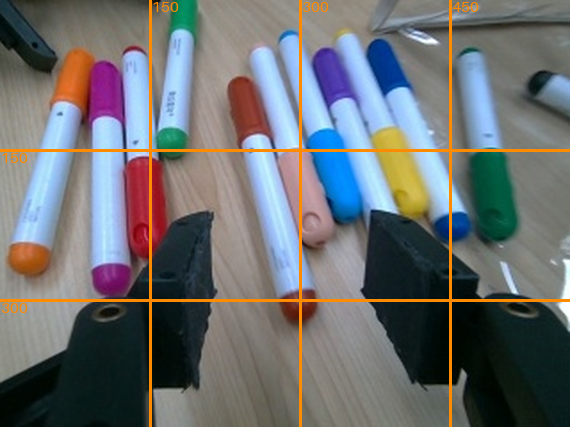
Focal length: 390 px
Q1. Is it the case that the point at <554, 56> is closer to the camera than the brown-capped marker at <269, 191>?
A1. no

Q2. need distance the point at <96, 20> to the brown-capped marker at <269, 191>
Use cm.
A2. approximately 18.6 cm

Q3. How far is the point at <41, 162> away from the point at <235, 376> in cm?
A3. approximately 12.5 cm

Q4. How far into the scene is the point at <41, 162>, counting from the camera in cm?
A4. approximately 16.5 cm

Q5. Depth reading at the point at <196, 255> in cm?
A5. approximately 8.1 cm

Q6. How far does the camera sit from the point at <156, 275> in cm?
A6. approximately 7.0 cm

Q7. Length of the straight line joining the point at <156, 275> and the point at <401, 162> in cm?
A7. approximately 14.5 cm

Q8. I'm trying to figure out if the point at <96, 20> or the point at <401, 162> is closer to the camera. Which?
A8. the point at <401, 162>

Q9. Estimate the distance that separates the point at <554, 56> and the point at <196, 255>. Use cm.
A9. approximately 29.7 cm

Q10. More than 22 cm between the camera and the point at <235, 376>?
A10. no

